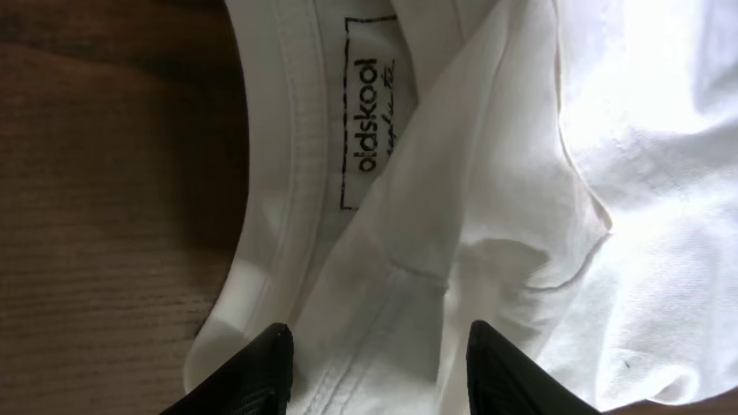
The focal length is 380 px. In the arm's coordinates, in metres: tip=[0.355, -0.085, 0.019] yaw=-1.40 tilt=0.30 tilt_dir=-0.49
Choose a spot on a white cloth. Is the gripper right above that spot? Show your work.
White cloth: pixel (544, 223)
Going straight down, the gripper lands at: (355, 301)
Gap right in the picture ≈ 0.062 m
Gap up in the picture ≈ 0.023 m
Picture right, in the arm's axes = (cos(yaw), sin(yaw)) = (cos(-1.40), sin(-1.40)) = (0.170, -0.985)
Picture up, in the arm's axes = (-sin(yaw), cos(yaw)) = (0.985, 0.170)
Move = gap right × picture right + gap up × picture up = 0.062 × (0.170, -0.985) + 0.023 × (0.985, 0.170) = (0.033, -0.057) m
Goal = tip + move = (0.355, -0.085) + (0.033, -0.057) = (0.388, -0.142) m
Distance to move = √(0.033² + (-0.057)²) = 0.066 m
Lined up (within 0.02 m)? 0.066 ≥ 0.02, so no
